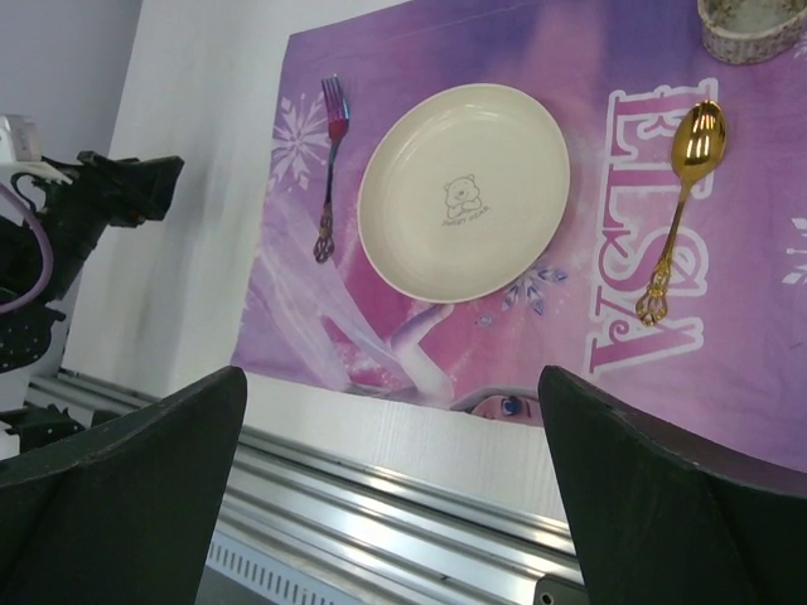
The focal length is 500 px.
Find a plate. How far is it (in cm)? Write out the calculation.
Pixel: (463, 194)
Edge pixels: (381, 276), (546, 111)
Size in pixels = sqrt((546 - 381)^2 + (276 - 111)^2) = 233 px
True size ≈ 19.8 cm
Depth = focal length * true size / size in pixels = 500 * 19.8 / 233 = 42.5 cm
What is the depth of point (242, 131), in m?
0.621
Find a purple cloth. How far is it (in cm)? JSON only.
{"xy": [618, 68], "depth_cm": 40.1}
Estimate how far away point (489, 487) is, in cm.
40.4
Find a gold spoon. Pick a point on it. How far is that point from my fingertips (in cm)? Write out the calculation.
Where the fingertips would meet: at (391, 373), depth ≈ 14.9 cm
Gold spoon: at (699, 141), depth ≈ 34.9 cm
Forward = object depth - fingertip depth = 34.9 - 14.9 = 20.0 cm
Right of the fingertips ≈ 21.5 cm
Down from the fingertips ≈ -13.8 cm
Distance = sqrt(forward^2 + right^2 + down^2) = sqrt(20.0^2 + 21.5^2 + (-13.8)^2) = 32.4 cm
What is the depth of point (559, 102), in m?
0.421
